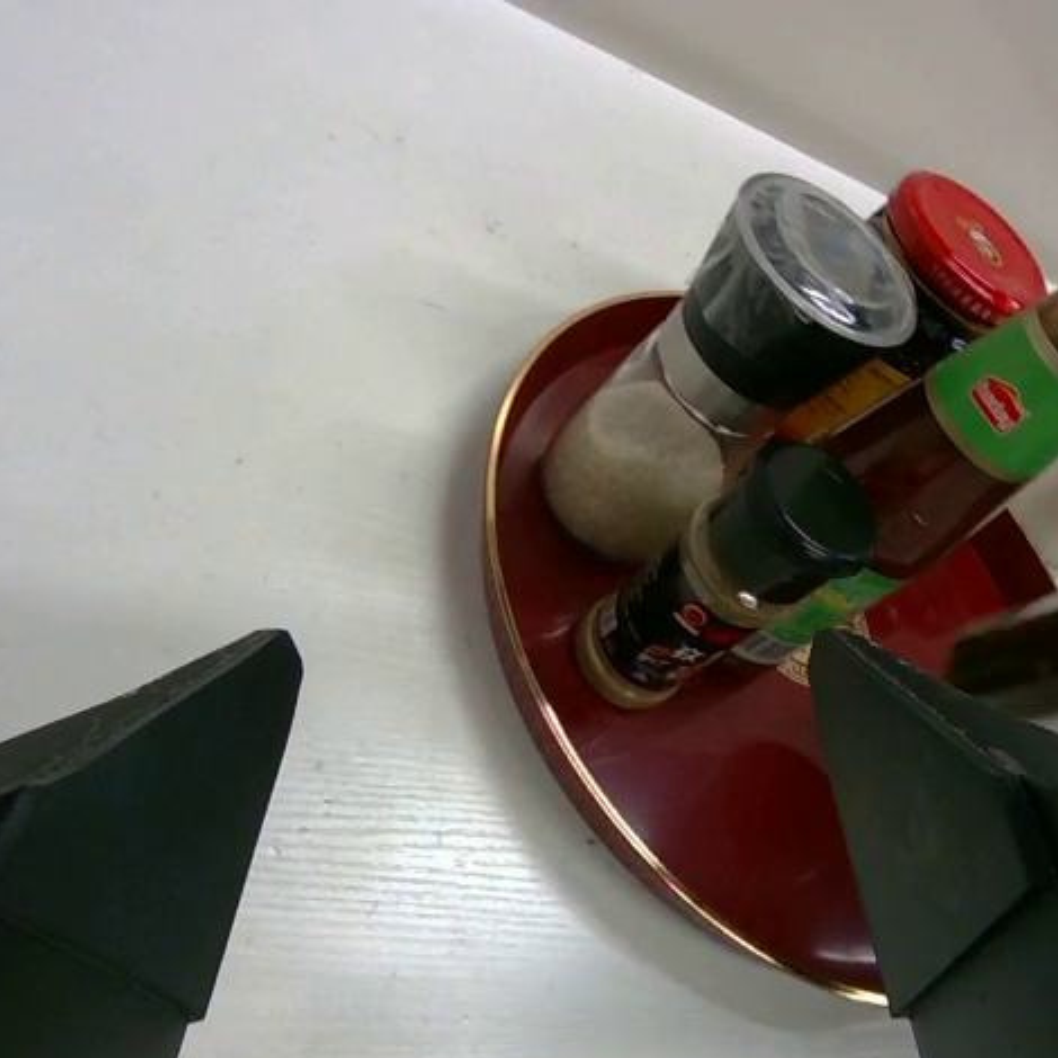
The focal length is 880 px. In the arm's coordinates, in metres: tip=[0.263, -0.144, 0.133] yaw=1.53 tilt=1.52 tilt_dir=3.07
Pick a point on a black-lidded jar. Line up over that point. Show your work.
Black-lidded jar: at (791, 527)
Spot straight below the gripper: (344, 845)
Gap right in the image: about 0.071 m
Gap up in the image: about 0.059 m
Image right, in the arm's axes = (cos(yaw), sin(yaw)) = (cos(1.53), sin(1.53)) = (0.041, 0.999)
Image up, in the arm's axes = (-sin(yaw), cos(yaw)) = (-0.999, 0.041)
Move = gap right * image right + gap up * image up = 0.071 * (0.041, 0.999) + 0.059 * (-0.999, 0.041) = (-0.056, 0.073) m
Target = tip + move = (0.263, -0.144) + (-0.056, 0.073) = (0.207, -0.071) m
Length of the move = sqrt((-0.056)^2 + 0.073^2) = 0.092 m
Lined up already (within 0.02 m)? 0.092 >= 0.02, so no
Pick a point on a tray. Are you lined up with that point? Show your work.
Tray: at (701, 788)
Spot straight below the gripper: (344, 845)
Gap right in the image: about 0.115 m
Gap up in the image: about 0.035 m
Image right, in the arm's axes = (cos(yaw), sin(yaw)) = (cos(1.53), sin(1.53)) = (0.041, 0.999)
Image up, in the arm's axes = (-sin(yaw), cos(yaw)) = (-0.999, 0.041)
Move = gap right * image right + gap up * image up = 0.115 * (0.041, 0.999) + 0.035 * (-0.999, 0.041) = (-0.030, 0.116) m
Target = tip + move = (0.263, -0.144) + (-0.030, 0.116) = (0.233, -0.028) m
Length of the move = sqrt((-0.030)^2 + 0.116^2) = 0.120 m
Lined up (within 0.02 m)? 0.120 >= 0.02, so no
